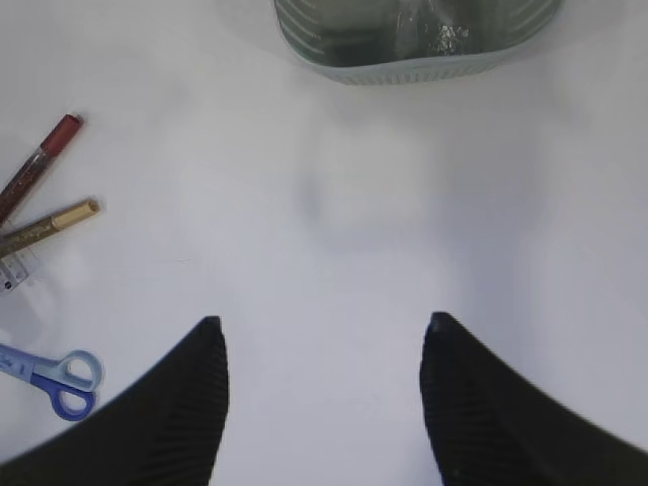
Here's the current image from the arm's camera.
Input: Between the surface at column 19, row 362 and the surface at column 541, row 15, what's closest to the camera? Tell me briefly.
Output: Looks like the surface at column 541, row 15.
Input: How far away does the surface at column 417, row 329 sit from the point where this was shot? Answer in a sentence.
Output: That's 34.9 centimeters.
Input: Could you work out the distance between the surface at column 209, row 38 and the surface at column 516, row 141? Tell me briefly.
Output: Close to 23.0 centimeters.
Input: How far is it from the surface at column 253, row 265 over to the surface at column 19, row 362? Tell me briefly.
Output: Best guess: 21.0 centimeters.
